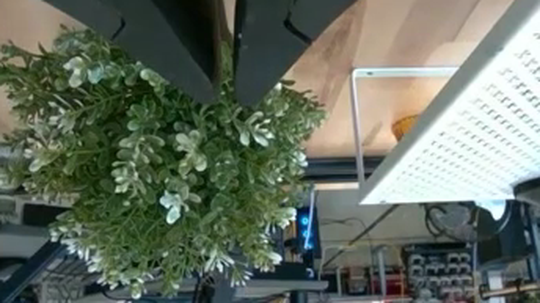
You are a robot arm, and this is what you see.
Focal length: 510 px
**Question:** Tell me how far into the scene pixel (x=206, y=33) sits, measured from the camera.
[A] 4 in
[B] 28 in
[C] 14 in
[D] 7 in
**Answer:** A

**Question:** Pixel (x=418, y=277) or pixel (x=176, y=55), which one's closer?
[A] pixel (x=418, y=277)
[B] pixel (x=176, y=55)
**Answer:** B

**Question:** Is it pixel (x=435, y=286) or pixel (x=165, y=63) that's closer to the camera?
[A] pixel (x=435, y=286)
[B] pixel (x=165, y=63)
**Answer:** B

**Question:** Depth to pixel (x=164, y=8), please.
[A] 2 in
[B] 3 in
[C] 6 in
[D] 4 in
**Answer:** B

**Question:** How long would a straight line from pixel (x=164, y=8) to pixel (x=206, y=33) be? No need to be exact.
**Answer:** 1 in.

